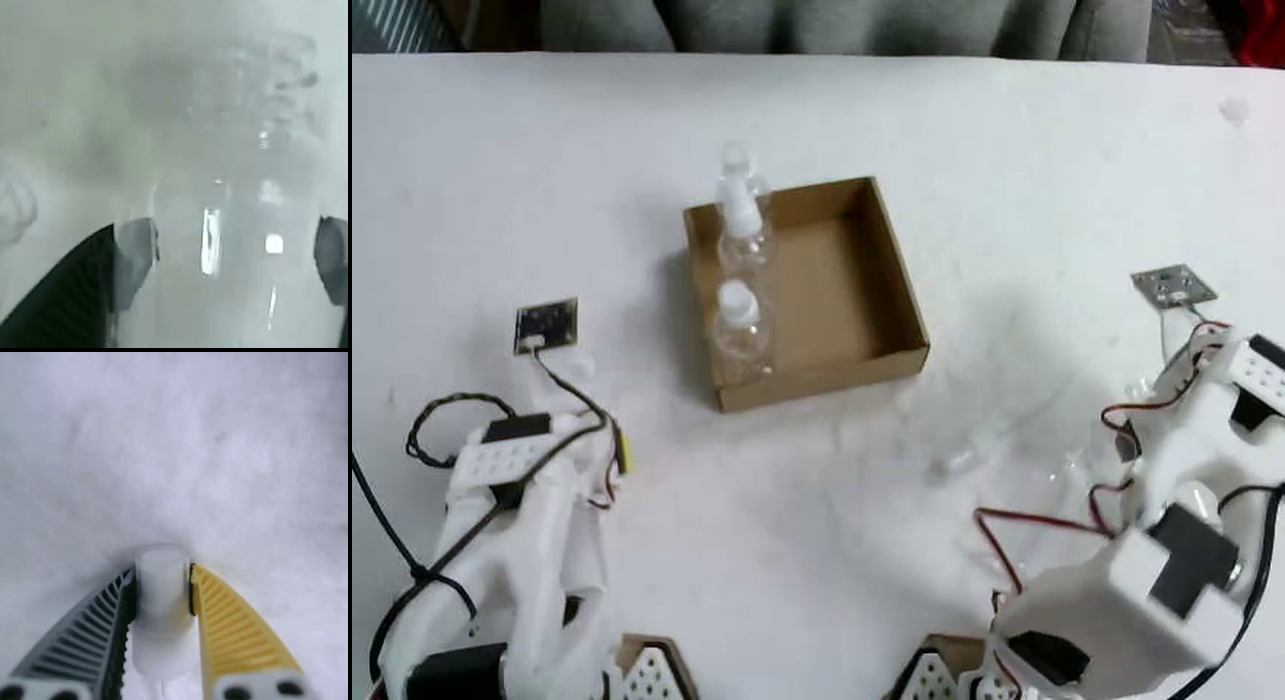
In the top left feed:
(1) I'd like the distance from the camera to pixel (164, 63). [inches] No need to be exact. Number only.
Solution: 5
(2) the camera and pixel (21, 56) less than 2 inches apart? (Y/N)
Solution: N
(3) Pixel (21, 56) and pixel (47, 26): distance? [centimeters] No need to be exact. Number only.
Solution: 1
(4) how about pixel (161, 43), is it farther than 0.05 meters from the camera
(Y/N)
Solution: Y
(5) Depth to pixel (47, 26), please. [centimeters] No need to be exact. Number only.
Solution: 13
